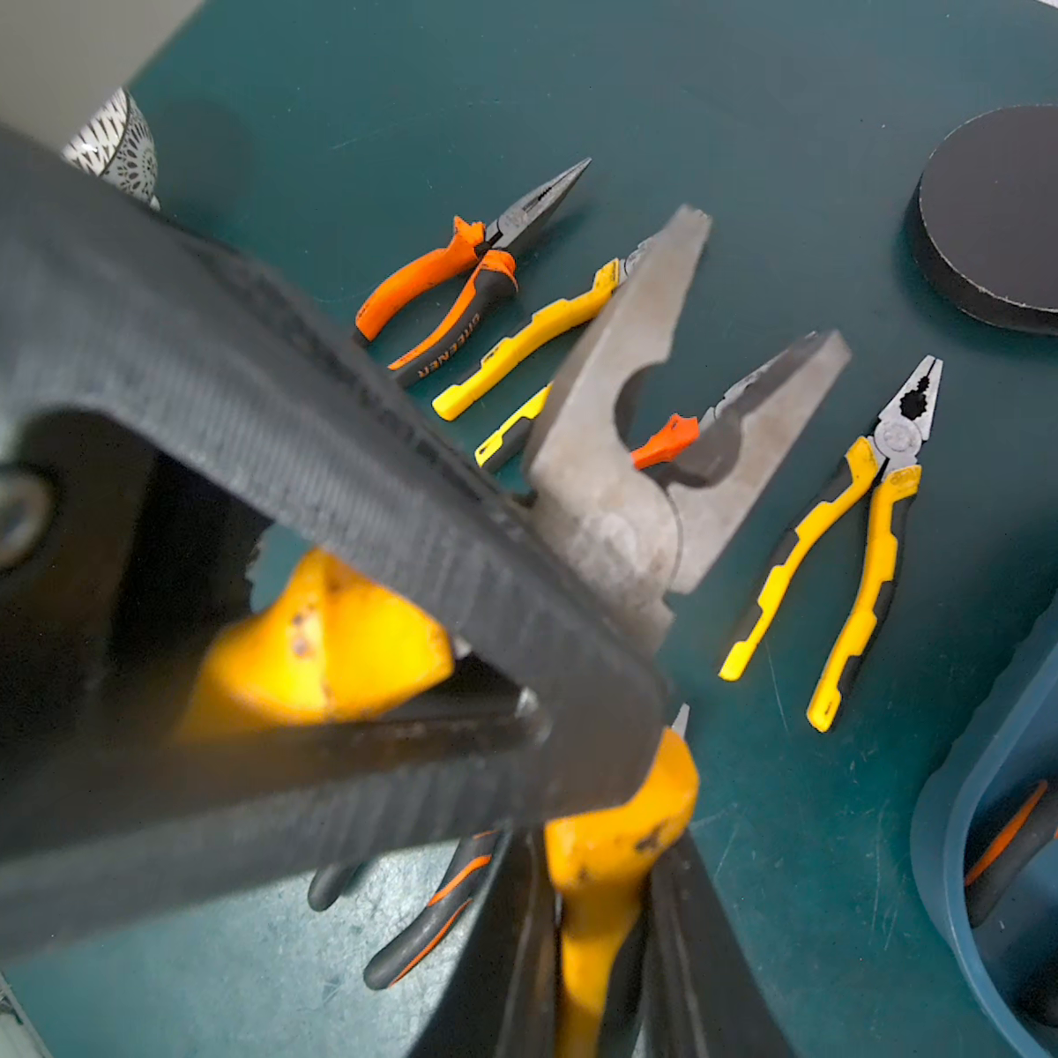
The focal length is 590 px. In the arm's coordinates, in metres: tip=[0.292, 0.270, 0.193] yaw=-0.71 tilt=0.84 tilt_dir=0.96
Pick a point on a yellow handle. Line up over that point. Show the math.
Yellow handle: at (601, 860)
Going straight down, the gripper lands at: (614, 861)
Gap right in the picture ≈ 0.000 m
Gap up in the picture ≈ 0.003 m
Picture right, in the arm's axes = (cos(yaw), sin(yaw)) = (cos(-0.71), sin(-0.71)) = (0.758, -0.652)
Picture up, in the arm's axes = (-sin(yaw), cos(yaw)) = (0.652, 0.758)
Move = gap right × picture right + gap up × picture up = 0.000 × (0.758, -0.652) + 0.003 × (0.652, 0.758) = (0.002, 0.002) m
Goal = tip + move = (0.292, 0.270) + (0.002, 0.002) = (0.294, 0.272) m
Distance to move = √(0.002² + 0.002²) = 0.003 m
Lined up before the move (within 0.02 m)? 0.003 < 0.02, so yes
